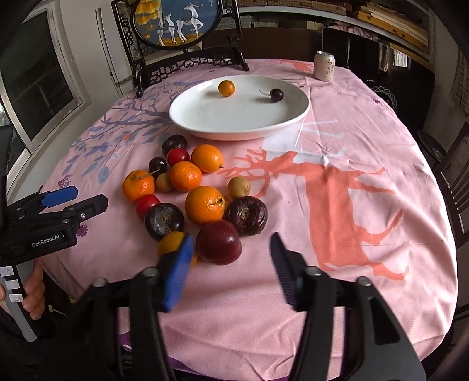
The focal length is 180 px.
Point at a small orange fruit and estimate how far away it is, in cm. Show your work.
Position in the image: (205, 202)
Opposite edges: (185, 209), (224, 198)
Span in pixels = √((224 − 185)² + (209 − 198)²) = 41 px
Actual span ≈ 3.8 cm
Distance = focal length × actual span / span in pixels = 180 × 3.8 / 41 = 16.7 cm
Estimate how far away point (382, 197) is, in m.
0.164
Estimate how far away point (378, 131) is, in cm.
24.2
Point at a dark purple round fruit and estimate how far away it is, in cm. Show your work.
Position in the image: (246, 212)
Opposite edges: (233, 200), (262, 229)
Span in pixels = √((262 − 233)² + (229 − 200)²) = 41 px
Actual span ≈ 4.0 cm
Distance = focal length × actual span / span in pixels = 180 × 4.0 / 41 = 17.6 cm
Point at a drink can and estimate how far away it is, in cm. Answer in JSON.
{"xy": [324, 61], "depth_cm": 36.2}
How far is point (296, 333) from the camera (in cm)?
10.3
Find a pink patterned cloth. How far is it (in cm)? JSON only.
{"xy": [346, 184], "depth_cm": 18.8}
